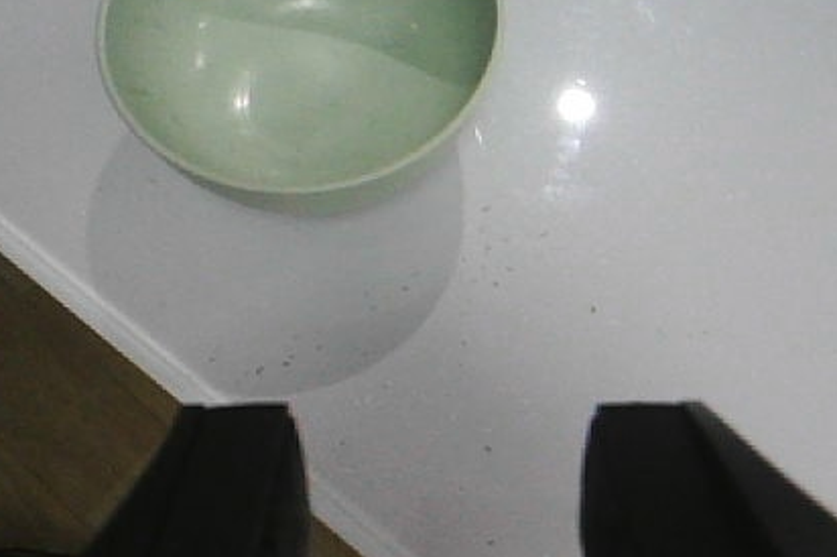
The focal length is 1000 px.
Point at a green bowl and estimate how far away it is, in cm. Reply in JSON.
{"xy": [297, 35], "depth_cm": 37.9}
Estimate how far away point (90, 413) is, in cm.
110.0
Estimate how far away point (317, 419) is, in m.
0.33
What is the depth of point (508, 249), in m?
0.36
